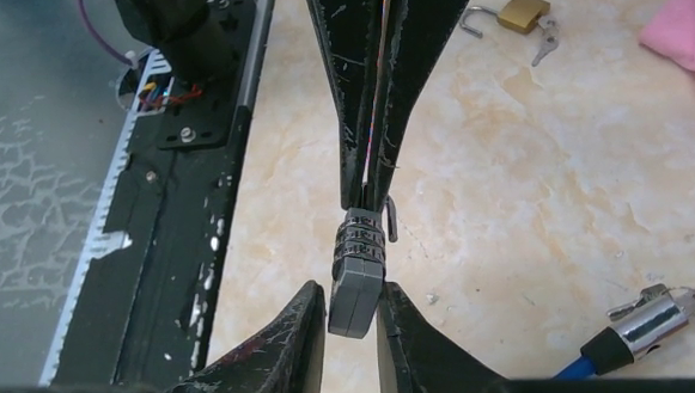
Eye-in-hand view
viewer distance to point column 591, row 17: 17.9 inches
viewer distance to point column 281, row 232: 16.5 inches
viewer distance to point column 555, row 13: 18.4 inches
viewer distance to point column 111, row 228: 17.9 inches
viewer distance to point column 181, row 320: 15.6 inches
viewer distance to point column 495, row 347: 13.0 inches
